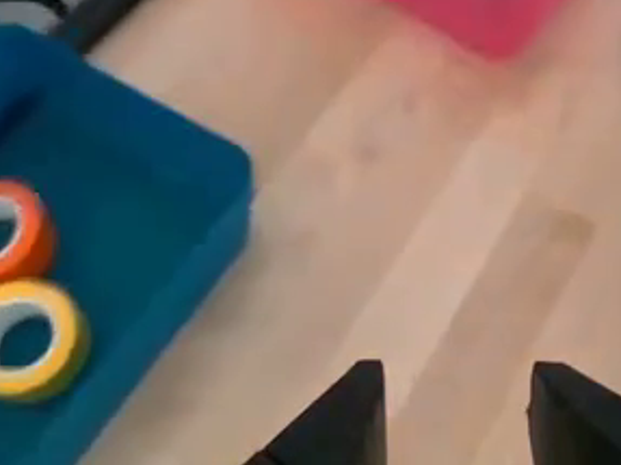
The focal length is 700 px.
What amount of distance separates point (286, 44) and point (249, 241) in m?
0.151

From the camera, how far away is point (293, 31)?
497 millimetres

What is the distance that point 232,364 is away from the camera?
391 mm

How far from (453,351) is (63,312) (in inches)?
8.23

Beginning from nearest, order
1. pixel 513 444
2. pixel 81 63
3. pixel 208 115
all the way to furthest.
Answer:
1. pixel 513 444
2. pixel 81 63
3. pixel 208 115

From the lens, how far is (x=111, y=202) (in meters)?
0.438

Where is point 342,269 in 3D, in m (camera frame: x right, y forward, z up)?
(0.020, 0.413, -0.022)

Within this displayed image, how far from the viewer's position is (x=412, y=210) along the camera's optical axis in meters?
0.428

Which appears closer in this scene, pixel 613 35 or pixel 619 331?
pixel 619 331

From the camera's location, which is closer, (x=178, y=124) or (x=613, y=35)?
(x=178, y=124)

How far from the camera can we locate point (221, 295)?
41.0cm

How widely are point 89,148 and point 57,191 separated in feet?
0.112

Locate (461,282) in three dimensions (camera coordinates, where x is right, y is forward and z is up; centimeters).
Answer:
(9.0, 40.6, -2.9)

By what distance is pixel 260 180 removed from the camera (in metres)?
0.443

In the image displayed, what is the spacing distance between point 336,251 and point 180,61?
0.178 m

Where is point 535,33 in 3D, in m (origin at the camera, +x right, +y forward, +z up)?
(0.157, 0.478, 0.139)

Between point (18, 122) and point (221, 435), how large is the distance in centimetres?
23.8

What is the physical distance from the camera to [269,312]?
404 millimetres

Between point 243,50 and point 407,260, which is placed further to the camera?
point 243,50

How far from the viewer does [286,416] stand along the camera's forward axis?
1.233ft

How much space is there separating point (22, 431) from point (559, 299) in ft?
0.995

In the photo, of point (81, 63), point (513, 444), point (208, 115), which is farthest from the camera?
point (208, 115)

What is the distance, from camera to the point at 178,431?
375 mm
